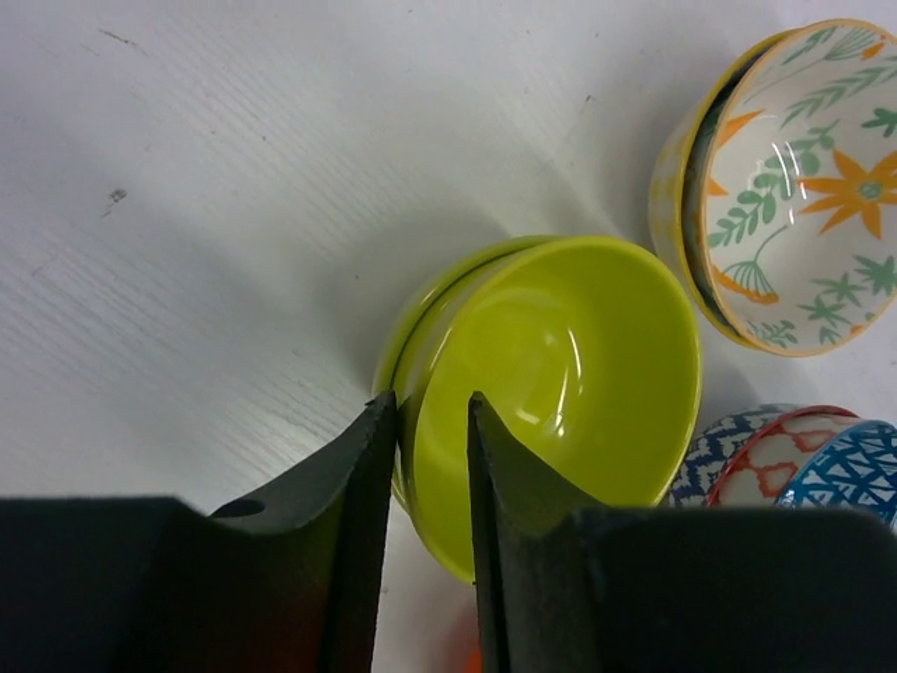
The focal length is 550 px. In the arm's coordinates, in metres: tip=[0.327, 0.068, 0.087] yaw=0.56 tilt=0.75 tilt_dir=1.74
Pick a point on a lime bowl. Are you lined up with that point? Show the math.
Lime bowl: at (575, 330)
Spot straight below the gripper: (368, 373)
Gap right in the image ≈ 0.069 m
Gap up in the image ≈ 0.020 m
Image right, in the arm's axes = (cos(yaw), sin(yaw)) = (cos(0.56), sin(0.56)) = (0.847, 0.531)
Image up, in the arm's axes = (-sin(yaw), cos(yaw)) = (-0.531, 0.847)
Move = gap right · image right + gap up · image up = 0.069 · (0.847, 0.531) + 0.020 · (-0.531, 0.847) = (0.048, 0.054) m
Target = tip + move = (0.327, 0.068) + (0.048, 0.054) = (0.375, 0.122) m
Length of the move = √(0.048² + 0.054²) = 0.072 m
Lined up (within 0.02 m)? 0.072 ≥ 0.02, so no
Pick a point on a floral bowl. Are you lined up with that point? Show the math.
Floral bowl: at (795, 189)
Spot straight below the gripper: (368, 373)
Gap right in the image ≈ 0.191 m
Gap up in the image ≈ 0.079 m
Image right, in the arm's axes = (cos(yaw), sin(yaw)) = (cos(0.56), sin(0.56)) = (0.847, 0.531)
Image up, in the arm's axes = (-sin(yaw), cos(yaw)) = (-0.531, 0.847)
Move = gap right · image right + gap up · image up = 0.191 · (0.847, 0.531) + 0.079 · (-0.531, 0.847) = (0.120, 0.168) m
Target = tip + move = (0.327, 0.068) + (0.120, 0.168) = (0.447, 0.236) m
Length of the move = √(0.120² + 0.168²) = 0.206 m
Lined up (within 0.02 m)? 0.206 ≥ 0.02, so no
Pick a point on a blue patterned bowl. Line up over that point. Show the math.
Blue patterned bowl: at (851, 473)
Spot straight below the gripper: (368, 373)
Gap right in the image ≈ 0.229 m
Gap up in the image ≈ -0.056 m
Image right, in the arm's axes = (cos(yaw), sin(yaw)) = (cos(0.56), sin(0.56)) = (0.847, 0.531)
Image up, in the arm's axes = (-sin(yaw), cos(yaw)) = (-0.531, 0.847)
Move = gap right · image right + gap up · image up = 0.229 · (0.847, 0.531) + (-0.056) · (-0.531, 0.847) = (0.224, 0.074) m
Target = tip + move = (0.327, 0.068) + (0.224, 0.074) = (0.551, 0.142) m
Length of the move = √(0.224² + 0.074²) = 0.236 m
Already lined up (within 0.02 m)? 0.236 ≥ 0.02, so no
